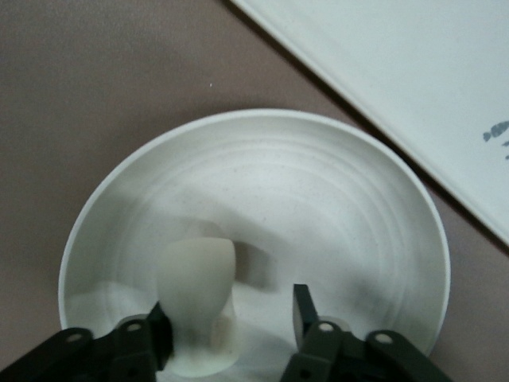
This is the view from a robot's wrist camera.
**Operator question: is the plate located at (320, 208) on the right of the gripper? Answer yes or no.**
Yes

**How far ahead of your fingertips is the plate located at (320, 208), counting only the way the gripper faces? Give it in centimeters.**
Roughly 0.6 cm.

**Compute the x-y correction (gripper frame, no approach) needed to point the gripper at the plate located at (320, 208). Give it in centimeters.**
Right: 4.4 cm, then up: 5.4 cm.

